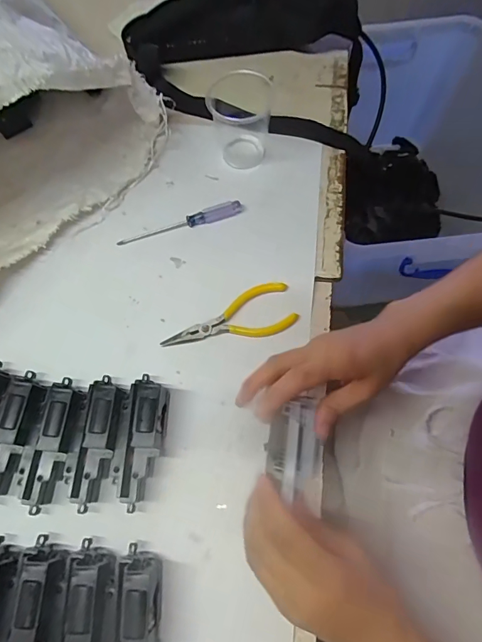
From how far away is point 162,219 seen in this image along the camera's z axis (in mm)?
414

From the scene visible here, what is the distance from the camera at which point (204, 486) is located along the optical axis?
1.108ft

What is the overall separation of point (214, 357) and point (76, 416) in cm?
12.7

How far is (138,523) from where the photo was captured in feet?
1.082

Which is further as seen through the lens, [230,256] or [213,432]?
[230,256]

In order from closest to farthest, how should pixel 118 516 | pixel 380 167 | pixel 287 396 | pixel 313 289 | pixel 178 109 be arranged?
pixel 287 396
pixel 118 516
pixel 313 289
pixel 178 109
pixel 380 167

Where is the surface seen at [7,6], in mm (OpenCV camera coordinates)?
(-223, -301, 383)

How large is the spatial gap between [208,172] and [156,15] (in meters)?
0.199

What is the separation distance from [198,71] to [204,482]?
1.513ft

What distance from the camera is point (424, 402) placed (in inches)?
15.78

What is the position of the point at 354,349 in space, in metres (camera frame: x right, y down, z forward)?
(0.088, 0.022, 0.314)

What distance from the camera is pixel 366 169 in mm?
1221

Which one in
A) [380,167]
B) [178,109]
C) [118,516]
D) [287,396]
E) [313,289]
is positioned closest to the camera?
[287,396]

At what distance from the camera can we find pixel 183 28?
0.461 metres

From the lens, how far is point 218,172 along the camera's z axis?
1.425 ft

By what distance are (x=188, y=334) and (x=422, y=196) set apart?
106.2 cm

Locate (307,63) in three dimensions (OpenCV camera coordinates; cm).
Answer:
(8.0, -31.1, 48.7)

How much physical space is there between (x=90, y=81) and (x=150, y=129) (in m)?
0.092

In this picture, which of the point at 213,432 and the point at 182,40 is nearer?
the point at 213,432

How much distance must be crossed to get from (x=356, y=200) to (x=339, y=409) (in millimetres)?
968

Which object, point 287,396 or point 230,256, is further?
point 230,256

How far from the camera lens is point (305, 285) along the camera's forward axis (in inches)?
15.42

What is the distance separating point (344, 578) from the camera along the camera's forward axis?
0.260 meters
